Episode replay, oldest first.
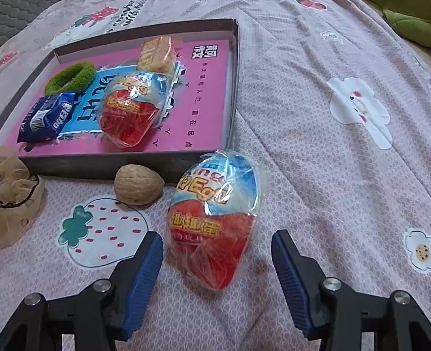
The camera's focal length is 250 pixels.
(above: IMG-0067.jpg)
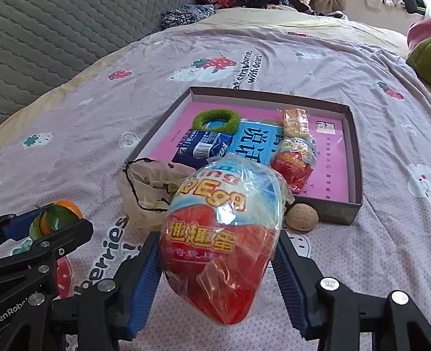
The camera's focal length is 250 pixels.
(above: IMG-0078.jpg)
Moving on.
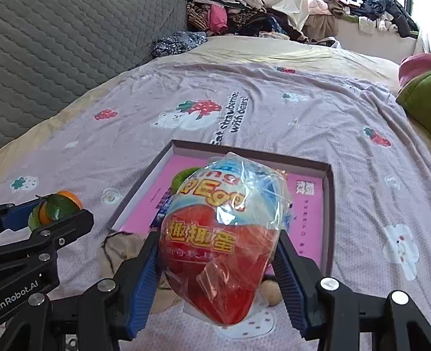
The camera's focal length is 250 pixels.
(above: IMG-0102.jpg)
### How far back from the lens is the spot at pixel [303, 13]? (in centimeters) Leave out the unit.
187.2

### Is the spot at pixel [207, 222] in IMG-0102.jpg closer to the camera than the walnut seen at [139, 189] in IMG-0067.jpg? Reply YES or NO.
YES.

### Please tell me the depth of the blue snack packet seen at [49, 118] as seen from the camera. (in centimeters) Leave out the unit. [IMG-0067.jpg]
21.3

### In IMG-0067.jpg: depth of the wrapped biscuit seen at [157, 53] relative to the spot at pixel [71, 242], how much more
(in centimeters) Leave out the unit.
8.4

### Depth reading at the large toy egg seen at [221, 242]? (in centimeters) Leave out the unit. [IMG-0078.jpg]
8.9

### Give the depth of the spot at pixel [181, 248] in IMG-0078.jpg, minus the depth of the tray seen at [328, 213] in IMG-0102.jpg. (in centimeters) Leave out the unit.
-24.5

